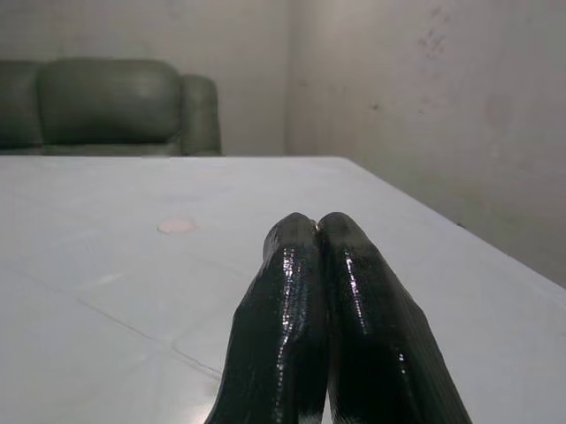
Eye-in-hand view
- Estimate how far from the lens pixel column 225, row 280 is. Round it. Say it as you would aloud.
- thirty-seven centimetres
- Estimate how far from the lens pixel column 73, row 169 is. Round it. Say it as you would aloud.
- eighty-five centimetres
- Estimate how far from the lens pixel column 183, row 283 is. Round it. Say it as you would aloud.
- thirty-six centimetres
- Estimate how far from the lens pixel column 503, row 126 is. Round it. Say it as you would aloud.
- fifty-nine centimetres
